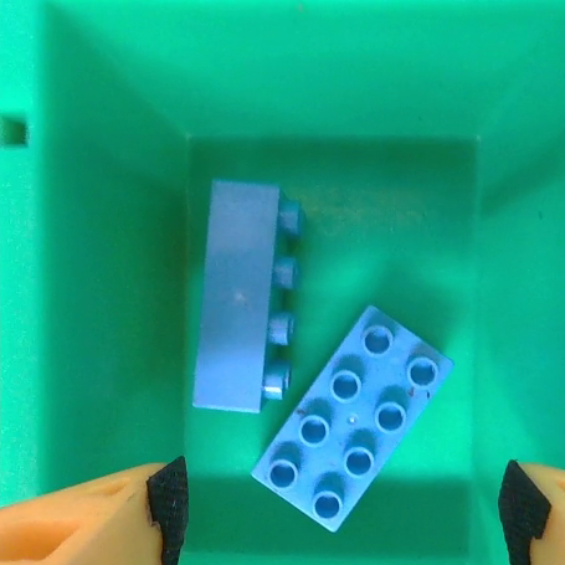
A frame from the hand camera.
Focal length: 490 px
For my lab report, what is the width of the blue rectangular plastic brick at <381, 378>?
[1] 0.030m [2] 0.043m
[1] 0.030m
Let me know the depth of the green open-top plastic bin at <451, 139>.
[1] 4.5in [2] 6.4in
[2] 6.4in
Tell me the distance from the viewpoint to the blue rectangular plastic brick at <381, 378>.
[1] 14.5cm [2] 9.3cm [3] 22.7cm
[1] 14.5cm
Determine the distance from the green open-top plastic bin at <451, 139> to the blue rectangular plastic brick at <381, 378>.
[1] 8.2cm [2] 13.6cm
[1] 8.2cm
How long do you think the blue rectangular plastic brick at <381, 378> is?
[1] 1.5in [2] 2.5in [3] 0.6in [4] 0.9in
[2] 2.5in
